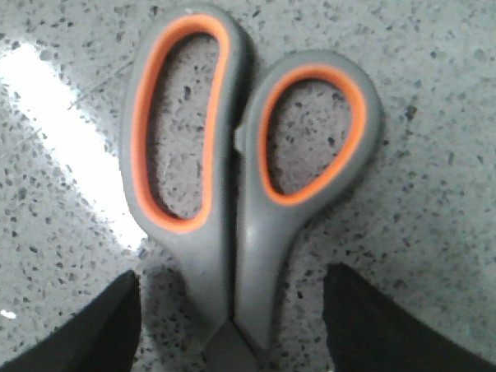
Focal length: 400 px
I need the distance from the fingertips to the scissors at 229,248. 1.6cm
